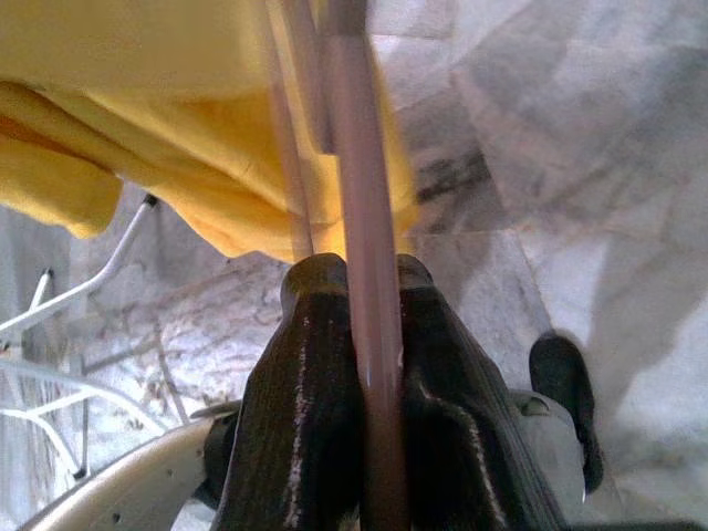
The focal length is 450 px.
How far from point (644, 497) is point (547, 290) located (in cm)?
27.6

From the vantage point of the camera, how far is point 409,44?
740 millimetres

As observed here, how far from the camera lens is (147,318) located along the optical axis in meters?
1.084

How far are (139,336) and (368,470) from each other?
3.860ft

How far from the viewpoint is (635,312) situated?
0.564 m

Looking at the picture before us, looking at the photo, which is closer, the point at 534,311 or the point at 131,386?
the point at 534,311

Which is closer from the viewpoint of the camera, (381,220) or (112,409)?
(381,220)

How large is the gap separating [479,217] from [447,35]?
29.8 centimetres

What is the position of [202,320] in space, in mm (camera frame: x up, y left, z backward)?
(-124, 329, -975)

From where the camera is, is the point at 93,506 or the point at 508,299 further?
the point at 508,299

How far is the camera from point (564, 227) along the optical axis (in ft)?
2.000

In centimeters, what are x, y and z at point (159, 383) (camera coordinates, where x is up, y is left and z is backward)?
(-28.3, 45.8, -105.3)

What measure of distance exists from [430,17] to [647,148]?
38.9 cm

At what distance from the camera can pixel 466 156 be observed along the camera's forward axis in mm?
683

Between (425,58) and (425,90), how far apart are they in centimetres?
5.4

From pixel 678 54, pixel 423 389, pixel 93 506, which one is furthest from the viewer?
pixel 678 54

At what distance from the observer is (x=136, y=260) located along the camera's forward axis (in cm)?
111.5

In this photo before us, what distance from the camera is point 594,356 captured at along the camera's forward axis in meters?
0.585

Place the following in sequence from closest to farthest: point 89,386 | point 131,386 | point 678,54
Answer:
point 678,54 < point 89,386 < point 131,386

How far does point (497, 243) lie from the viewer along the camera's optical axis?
654 mm

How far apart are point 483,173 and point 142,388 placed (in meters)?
0.937

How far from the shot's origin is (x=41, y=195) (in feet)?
0.785

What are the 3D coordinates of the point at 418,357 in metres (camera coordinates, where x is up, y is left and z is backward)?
(-0.013, -0.009, -0.062)
